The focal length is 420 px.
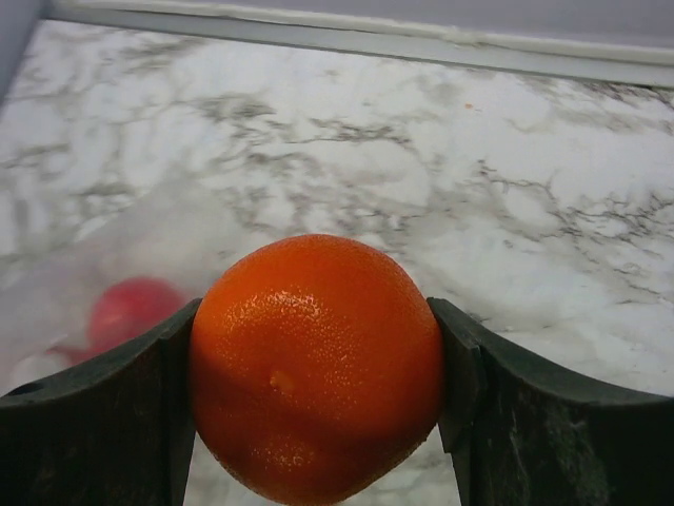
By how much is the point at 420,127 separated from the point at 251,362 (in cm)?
30.1

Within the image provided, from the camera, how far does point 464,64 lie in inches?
14.00

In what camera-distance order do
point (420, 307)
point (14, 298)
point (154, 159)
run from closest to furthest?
1. point (420, 307)
2. point (154, 159)
3. point (14, 298)

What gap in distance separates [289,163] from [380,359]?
31.7 cm

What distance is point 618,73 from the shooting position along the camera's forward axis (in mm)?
316

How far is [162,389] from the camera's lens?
9.9cm

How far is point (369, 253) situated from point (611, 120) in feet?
0.930

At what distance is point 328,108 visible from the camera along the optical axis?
38.9 cm

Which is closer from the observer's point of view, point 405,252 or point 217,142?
point 405,252

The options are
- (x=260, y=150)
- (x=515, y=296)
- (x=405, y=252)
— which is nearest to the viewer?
(x=515, y=296)

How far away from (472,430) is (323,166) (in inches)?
12.23

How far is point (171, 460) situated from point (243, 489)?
11.25 inches

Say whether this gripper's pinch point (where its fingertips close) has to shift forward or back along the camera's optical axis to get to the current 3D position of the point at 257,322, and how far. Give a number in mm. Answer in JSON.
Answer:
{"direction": "back", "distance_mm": 47}

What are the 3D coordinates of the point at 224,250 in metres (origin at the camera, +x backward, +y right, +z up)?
(-0.398, -0.109, 0.004)

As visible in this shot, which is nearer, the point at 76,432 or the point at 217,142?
the point at 76,432

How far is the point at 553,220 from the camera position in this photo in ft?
0.995

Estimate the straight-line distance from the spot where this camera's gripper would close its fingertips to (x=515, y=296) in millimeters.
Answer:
205

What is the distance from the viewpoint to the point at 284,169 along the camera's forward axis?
392 millimetres

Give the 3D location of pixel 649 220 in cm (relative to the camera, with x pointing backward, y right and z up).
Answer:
(-28.2, 21.4, 2.3)

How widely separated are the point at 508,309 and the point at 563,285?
0.137ft

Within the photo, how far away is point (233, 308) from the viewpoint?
105mm

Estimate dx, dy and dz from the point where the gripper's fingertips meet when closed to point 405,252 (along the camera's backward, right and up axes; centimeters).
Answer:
(-18.8, 6.1, 2.0)

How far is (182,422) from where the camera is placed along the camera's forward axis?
0.111 metres

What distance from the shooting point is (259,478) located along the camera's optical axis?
0.335 feet

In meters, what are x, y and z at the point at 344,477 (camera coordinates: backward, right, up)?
(-0.100, 0.001, -0.054)

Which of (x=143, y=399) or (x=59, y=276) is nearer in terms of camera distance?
(x=143, y=399)

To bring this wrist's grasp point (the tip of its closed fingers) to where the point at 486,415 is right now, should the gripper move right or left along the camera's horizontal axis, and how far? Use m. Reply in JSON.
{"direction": "right", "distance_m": 0.038}
